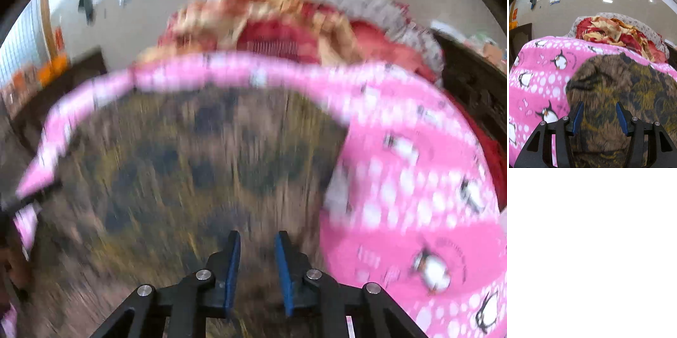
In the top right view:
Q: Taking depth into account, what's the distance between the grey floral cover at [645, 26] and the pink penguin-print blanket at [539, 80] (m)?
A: about 1.093 m
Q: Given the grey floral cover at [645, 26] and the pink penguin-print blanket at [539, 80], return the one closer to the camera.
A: the pink penguin-print blanket
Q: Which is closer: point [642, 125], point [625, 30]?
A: point [642, 125]
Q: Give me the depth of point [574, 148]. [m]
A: about 0.093 m
